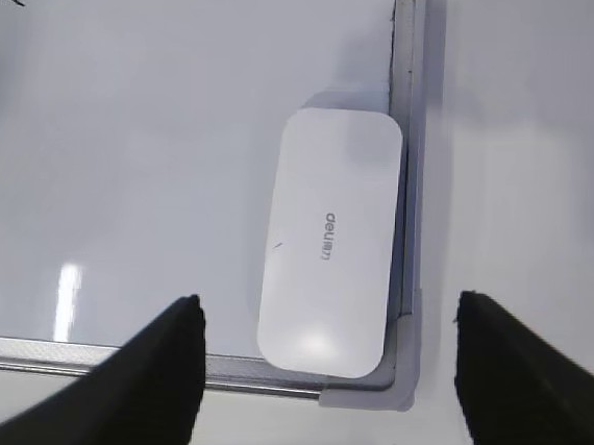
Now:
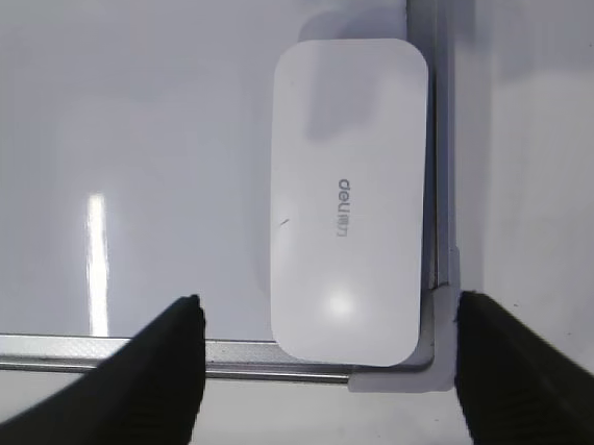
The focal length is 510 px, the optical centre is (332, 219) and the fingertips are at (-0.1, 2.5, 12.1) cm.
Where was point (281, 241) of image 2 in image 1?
[274, 262]
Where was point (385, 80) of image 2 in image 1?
[368, 140]
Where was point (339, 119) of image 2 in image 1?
[330, 167]
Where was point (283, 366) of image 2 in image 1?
[261, 380]
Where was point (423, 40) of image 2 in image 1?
[401, 117]
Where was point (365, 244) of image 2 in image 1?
[344, 268]
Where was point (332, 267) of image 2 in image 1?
[315, 286]
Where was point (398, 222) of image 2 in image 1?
[372, 252]
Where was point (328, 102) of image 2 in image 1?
[323, 153]
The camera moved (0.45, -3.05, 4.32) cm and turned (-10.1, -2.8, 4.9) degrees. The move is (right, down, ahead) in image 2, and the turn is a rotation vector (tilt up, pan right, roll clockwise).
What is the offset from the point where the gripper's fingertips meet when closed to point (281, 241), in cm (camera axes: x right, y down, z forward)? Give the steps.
In image 1: (274, 262)
Lens distortion: small
Corrected for the turn = (274, 262) rotated by (10.1, 2.8, -4.9) degrees = (299, 176)
Disparity in y = 176 − 241 = -65 px
Pixels from centre = 176 − 219 = -43 px
Depth = (focal length × move down − pixels from centre × move ahead) / disparity = (510 × (-3.05) − (-43) × 4.32) / (-65) = (-1555.5 − (-185.76)) / (-65) = -1369.74 / (-65) = 21.1 cm
Right of the camera = (x − centre x) × depth / focal length = (281 − 332) × 21.1 / 510 = -2.1 cm
Down from the camera = (y − centre y) × depth / focal length = (241 − 219) × 21.1 / 510 = 0.9 cm
Offset = (right, down, depth) − fingertips = (-2.1, 0.9, 21.1) − (-0.1, 2.5, 12.1) = (-2.0, -1.6, 9.0) cm
Would the fingertips close on that exact spot? no
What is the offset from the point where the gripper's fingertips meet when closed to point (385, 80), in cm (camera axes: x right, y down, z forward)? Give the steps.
In image 1: (368, 140)
Lens distortion: small
Corrected for the turn = (368, 140) rotated by (10.1, 2.8, -4.9) degrees = (384, 40)
Disparity in y = 40 − 80 = -40 px
Pixels from centre = 40 − 219 = -179 px
Depth = (focal length × move down − pixels from centre × move ahead) / disparity = (510 × (-3.05) − (-179) × 4.32) / (-40) = (-1555.5 − (-773.28)) / (-40) = -782.22 / (-40) = 19.6 cm
Right of the camera = (x − centre x) × depth / focal length = (385 − 332) × 19.6 / 510 = 2.0 cm
Down from the camera = (y − centre y) × depth / focal length = (80 − 219) × 19.6 / 510 = -5.3 cm
Offset = (right, down, depth) − fingertips = (2.0, -5.3, 19.6) − (-0.1, 2.5, 12.1) = (2.1, -7.8, 7.5) cm
Would the fingertips close on that exact spot? no
